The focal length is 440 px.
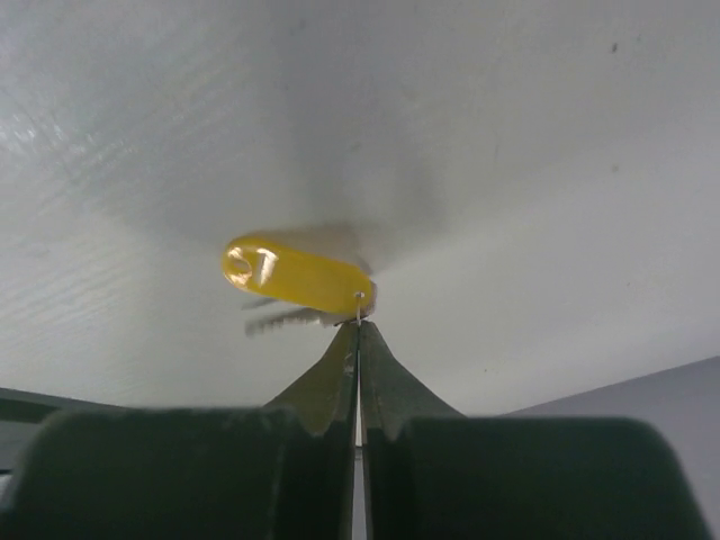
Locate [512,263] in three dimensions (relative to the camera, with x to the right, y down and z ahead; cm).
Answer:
(6.3, -0.5, 18.2)

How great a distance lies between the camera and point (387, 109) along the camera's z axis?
0.102 metres

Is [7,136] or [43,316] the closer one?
[7,136]

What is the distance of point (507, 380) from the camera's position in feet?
1.207

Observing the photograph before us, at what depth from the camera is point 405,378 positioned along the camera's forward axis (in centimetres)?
9.3

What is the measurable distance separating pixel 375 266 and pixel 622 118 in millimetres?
89

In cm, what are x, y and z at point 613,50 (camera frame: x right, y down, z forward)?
(5.7, -5.1, 9.9)

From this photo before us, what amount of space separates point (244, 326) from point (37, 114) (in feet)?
0.365

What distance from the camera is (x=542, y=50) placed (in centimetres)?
9.5

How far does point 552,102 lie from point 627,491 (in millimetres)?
103

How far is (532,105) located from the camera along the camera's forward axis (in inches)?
4.27

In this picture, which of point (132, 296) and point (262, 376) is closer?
point (132, 296)

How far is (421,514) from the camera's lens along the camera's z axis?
2.9 cm

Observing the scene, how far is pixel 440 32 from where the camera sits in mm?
87

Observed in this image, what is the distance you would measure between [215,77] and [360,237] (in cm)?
7.0

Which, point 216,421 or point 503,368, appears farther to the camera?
point 503,368

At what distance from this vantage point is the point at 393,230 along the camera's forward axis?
14.4 centimetres

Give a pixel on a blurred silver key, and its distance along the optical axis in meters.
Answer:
(288,321), 0.188 meters
